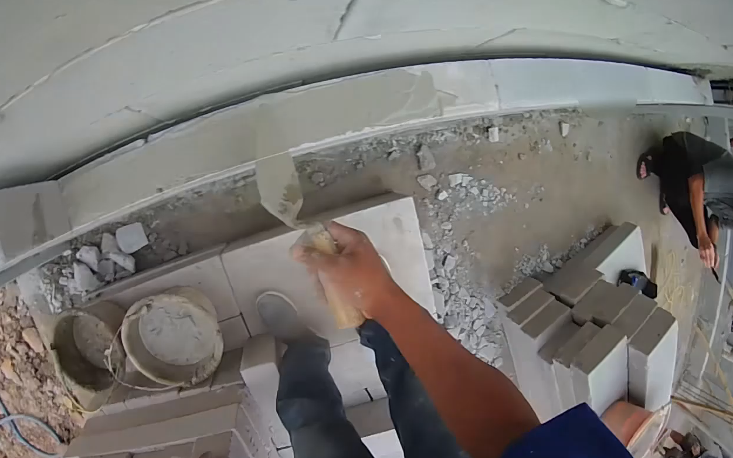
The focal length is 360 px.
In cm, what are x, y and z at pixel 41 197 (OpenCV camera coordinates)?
(-55.1, -7.6, 43.0)

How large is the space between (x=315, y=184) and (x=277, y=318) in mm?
463

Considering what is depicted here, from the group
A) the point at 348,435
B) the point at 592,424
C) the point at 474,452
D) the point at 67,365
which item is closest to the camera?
the point at 592,424

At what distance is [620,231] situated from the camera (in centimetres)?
145.9

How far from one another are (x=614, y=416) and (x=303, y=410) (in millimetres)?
1098

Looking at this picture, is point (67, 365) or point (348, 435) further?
point (67, 365)

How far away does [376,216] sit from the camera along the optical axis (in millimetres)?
1086

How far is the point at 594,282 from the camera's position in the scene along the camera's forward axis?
4.181ft

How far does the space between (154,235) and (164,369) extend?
477mm

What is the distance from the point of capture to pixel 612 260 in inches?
53.85

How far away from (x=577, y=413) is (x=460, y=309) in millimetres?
1108

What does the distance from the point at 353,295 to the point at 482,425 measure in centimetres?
21.3

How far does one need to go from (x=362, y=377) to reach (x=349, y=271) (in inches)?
33.97

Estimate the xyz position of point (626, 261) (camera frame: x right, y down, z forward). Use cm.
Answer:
(121.3, 10.4, 134.2)

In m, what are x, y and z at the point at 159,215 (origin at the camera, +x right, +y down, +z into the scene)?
(-0.689, -0.062, 1.071)

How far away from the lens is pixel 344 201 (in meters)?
1.252

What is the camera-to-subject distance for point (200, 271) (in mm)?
986

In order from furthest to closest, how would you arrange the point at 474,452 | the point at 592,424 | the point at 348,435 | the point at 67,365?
the point at 67,365
the point at 348,435
the point at 474,452
the point at 592,424

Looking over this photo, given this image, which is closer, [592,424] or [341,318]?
[592,424]

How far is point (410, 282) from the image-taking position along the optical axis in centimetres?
109.3

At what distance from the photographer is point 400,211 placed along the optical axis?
1.090m

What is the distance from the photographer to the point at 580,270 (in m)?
1.377
